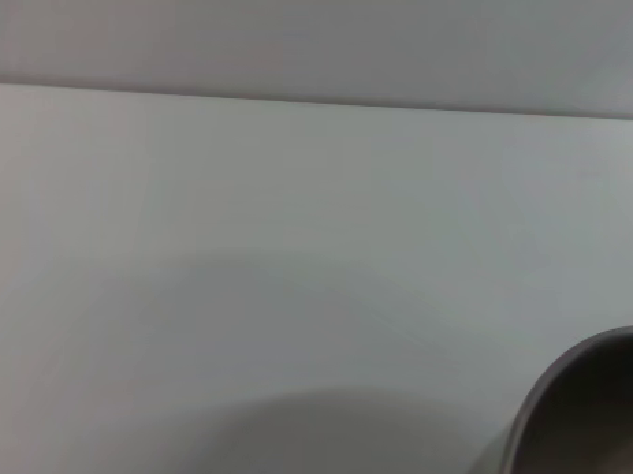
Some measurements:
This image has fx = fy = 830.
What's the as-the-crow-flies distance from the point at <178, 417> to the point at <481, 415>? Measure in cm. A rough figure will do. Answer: Looks like 12 cm.
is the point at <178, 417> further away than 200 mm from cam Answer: Yep
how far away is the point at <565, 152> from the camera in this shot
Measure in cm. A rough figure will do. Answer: Close to 45 cm.
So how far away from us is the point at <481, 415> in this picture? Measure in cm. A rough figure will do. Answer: Depth: 33 cm.
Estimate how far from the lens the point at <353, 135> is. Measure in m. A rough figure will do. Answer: It's roughly 0.41 m from the lens.
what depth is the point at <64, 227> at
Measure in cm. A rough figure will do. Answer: Around 31 cm.
